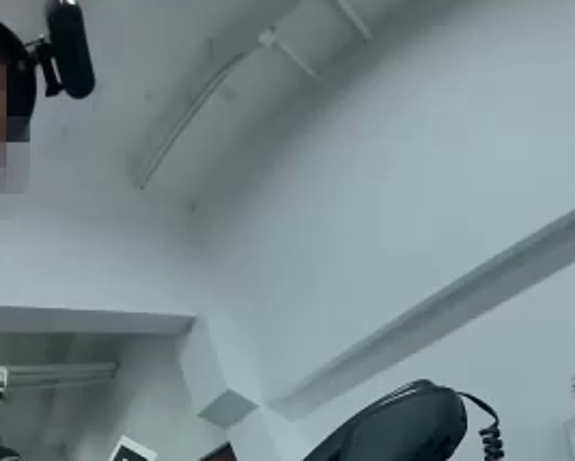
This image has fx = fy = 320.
> Now determine: the spot at pixel column 431, row 91 or the handset seen at column 367, row 446, which is farther from the camera?
1. the handset seen at column 367, row 446
2. the spot at pixel column 431, row 91
2. the spot at pixel column 431, row 91
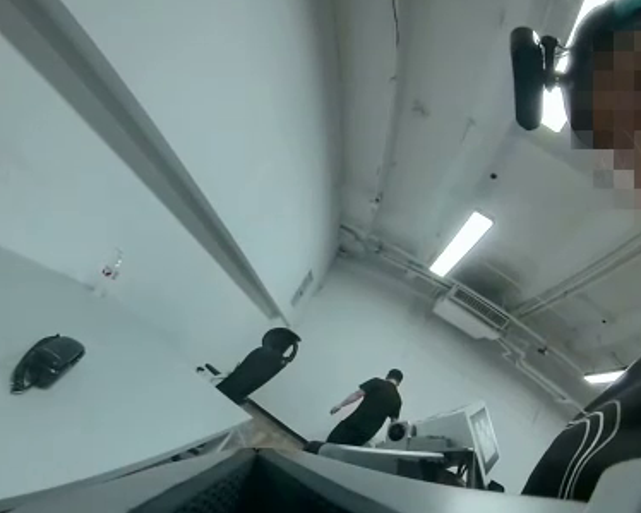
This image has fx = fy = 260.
> Now determine: the handset seen at column 48, row 364 or the spot at pixel column 374, row 205, which is farther from the camera?
1. the handset seen at column 48, row 364
2. the spot at pixel column 374, row 205
2. the spot at pixel column 374, row 205
